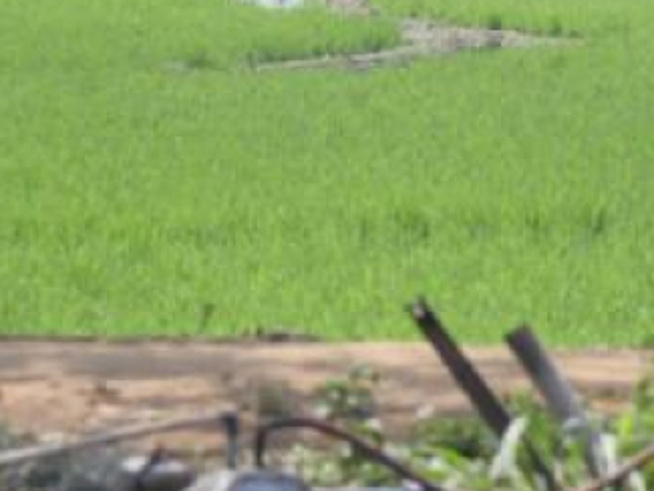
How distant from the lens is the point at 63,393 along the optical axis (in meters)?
14.0

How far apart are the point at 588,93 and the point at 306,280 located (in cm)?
1439

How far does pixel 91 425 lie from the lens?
43.9 ft

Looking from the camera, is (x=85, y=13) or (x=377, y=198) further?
(x=85, y=13)

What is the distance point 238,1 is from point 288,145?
2088cm

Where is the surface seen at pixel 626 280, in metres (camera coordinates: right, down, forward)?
(1.06, 0.12, 22.35)

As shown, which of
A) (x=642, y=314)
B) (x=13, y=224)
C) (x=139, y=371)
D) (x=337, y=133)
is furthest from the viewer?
(x=337, y=133)

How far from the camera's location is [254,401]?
13.4 meters

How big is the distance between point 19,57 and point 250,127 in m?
8.54

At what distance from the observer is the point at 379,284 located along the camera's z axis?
2194 centimetres

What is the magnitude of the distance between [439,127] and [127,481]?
22679 mm

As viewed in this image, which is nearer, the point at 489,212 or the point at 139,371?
the point at 139,371

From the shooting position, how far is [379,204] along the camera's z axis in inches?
1048

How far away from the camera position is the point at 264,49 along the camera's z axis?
42.9 metres

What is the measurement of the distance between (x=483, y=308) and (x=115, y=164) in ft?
29.9

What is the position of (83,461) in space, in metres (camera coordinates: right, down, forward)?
(-0.48, 0.43, 12.53)

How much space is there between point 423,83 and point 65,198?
36.6 feet

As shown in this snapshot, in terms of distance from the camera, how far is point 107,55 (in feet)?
139

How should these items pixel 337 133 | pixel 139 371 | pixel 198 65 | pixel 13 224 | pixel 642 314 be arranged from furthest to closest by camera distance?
pixel 198 65, pixel 337 133, pixel 13 224, pixel 642 314, pixel 139 371

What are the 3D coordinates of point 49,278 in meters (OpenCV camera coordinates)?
(-0.98, 0.12, 22.41)

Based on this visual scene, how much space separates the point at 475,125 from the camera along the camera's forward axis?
33197 mm

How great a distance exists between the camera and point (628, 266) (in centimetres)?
2309
